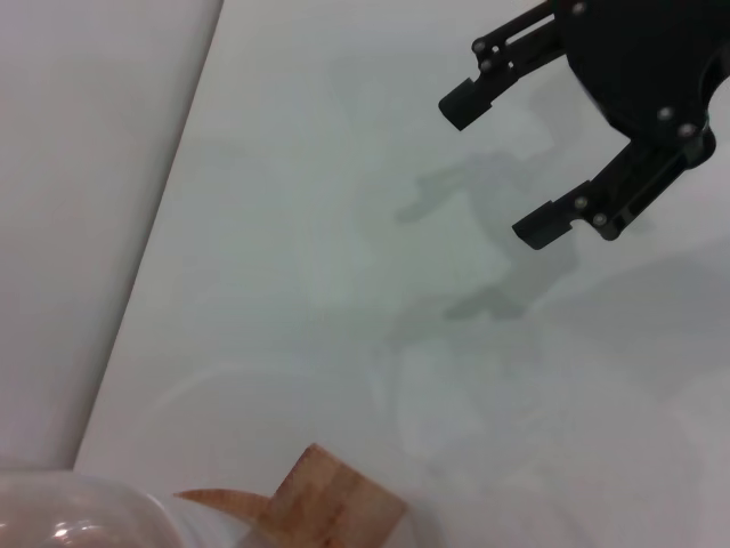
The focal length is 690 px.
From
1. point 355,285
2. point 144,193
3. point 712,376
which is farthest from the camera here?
point 144,193

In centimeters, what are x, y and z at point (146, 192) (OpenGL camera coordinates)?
(-14.4, 5.8, -47.5)

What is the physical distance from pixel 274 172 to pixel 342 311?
0.112m

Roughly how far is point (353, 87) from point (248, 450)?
0.246 m

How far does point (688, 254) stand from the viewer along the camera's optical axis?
0.369m

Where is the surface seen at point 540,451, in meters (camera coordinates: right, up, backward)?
(0.091, -0.087, -0.348)

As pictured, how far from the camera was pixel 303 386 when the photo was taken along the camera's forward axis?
39.3 cm

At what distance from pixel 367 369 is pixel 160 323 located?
138 millimetres

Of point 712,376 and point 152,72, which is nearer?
point 712,376

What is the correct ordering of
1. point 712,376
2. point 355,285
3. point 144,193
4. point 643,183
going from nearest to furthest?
point 643,183 < point 712,376 < point 355,285 < point 144,193

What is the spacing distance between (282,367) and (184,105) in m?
0.220

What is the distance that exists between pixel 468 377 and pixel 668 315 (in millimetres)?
107

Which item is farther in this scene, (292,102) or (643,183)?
(292,102)

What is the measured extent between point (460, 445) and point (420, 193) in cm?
15.3

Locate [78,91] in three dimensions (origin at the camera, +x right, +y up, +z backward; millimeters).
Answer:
(-169, 113, -425)

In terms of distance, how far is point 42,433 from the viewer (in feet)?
1.353

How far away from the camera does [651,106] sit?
252 mm

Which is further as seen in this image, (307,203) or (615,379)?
(307,203)

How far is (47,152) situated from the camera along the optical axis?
1.334 ft

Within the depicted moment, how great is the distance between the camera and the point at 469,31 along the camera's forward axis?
1.518 feet

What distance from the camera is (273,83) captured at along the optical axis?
1.600 feet

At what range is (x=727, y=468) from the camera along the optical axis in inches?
12.80

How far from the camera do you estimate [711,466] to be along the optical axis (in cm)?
32.7
